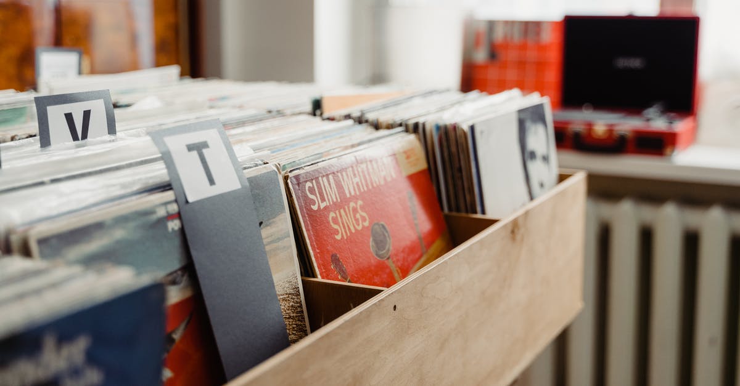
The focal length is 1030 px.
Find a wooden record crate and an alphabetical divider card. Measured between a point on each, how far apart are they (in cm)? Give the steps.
Wooden record crate: pixel (451, 305), depth ≈ 156.4 cm
Alphabetical divider card: pixel (223, 244), depth ≈ 132.8 cm
Offset in the image plane ≈ 32.8 cm
Depth offset = 156.4 − 132.8 = 23.6 cm
Total distance = √(offset in the image plane² + depth offset²) = √(32.8² + 23.6²) = 40.4 cm
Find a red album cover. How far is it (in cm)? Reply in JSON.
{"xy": [370, 214], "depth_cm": 165.7}
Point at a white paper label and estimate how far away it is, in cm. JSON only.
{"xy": [202, 164], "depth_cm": 132.8}
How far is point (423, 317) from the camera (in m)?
1.488
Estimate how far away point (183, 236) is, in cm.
130.1
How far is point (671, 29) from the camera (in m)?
2.941
